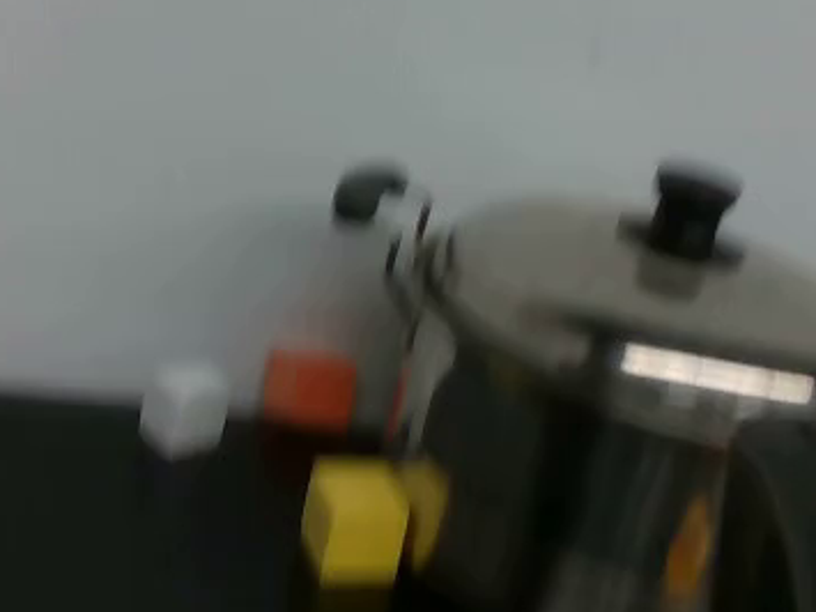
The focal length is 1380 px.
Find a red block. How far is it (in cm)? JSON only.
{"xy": [306, 389], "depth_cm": 76.0}
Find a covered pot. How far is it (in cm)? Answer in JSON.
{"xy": [601, 518], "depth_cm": 56.8}
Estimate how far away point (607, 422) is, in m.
0.551
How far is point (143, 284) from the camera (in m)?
0.725
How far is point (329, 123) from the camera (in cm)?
71.0
